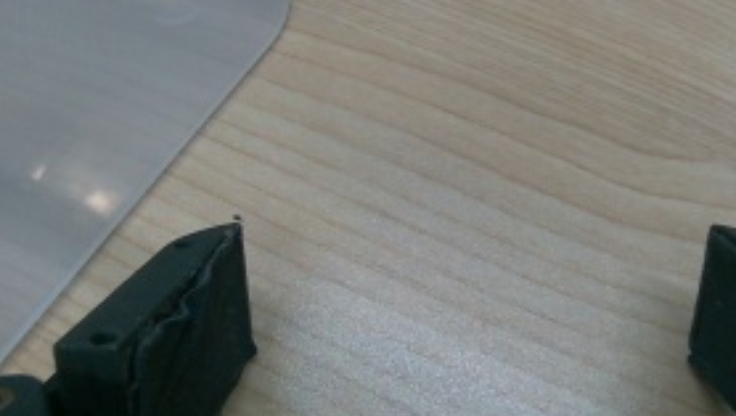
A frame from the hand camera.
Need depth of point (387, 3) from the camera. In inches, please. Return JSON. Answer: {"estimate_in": 6}
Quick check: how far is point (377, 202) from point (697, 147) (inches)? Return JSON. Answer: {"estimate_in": 3}
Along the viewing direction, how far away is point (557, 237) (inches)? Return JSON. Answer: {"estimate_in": 4}
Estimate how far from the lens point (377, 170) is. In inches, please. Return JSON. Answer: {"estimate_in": 5}
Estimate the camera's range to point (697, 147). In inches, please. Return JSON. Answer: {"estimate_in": 5}
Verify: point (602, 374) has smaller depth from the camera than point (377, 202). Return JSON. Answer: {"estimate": true}
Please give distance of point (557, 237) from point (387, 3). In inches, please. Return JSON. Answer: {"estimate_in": 3}
